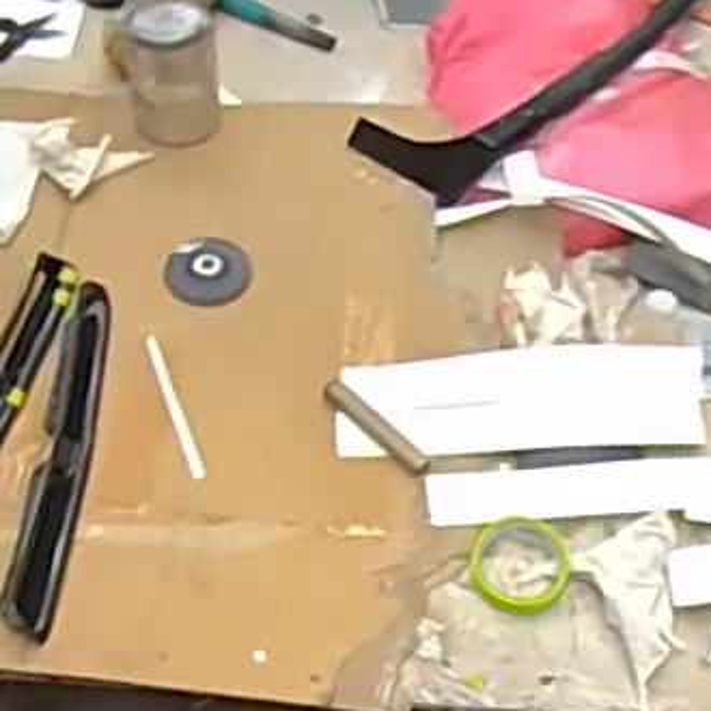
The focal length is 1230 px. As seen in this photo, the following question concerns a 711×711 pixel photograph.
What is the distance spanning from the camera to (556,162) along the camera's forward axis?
1390 mm

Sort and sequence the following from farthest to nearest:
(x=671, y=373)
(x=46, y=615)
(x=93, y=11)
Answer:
(x=93, y=11)
(x=671, y=373)
(x=46, y=615)

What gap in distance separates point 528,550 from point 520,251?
382 millimetres

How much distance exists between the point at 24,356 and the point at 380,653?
475mm

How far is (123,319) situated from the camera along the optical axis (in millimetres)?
1270

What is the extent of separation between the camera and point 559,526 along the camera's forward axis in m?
1.150

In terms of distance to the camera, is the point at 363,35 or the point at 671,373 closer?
the point at 671,373

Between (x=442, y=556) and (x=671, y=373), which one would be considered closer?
(x=442, y=556)

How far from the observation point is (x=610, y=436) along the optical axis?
3.984ft

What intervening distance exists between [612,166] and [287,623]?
0.652 m

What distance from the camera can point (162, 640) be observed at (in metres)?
1.057

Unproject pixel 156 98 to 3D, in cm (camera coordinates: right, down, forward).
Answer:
(-23.0, -29.4, 143.9)

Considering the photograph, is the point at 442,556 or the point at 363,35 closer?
the point at 442,556

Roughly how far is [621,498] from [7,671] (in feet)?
1.920

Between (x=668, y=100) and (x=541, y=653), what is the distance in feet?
2.396

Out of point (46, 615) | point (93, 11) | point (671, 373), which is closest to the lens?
point (46, 615)

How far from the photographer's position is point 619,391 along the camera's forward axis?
1.239 metres

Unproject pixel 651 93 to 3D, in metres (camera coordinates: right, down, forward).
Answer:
(0.349, -0.307, 1.497)

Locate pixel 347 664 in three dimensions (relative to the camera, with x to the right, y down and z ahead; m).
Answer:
(-0.007, 0.266, 1.042)

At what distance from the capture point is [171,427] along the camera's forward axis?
1.196 metres

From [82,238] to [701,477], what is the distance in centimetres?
69.9

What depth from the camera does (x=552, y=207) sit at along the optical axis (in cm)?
140.7

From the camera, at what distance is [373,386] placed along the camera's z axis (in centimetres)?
122.2
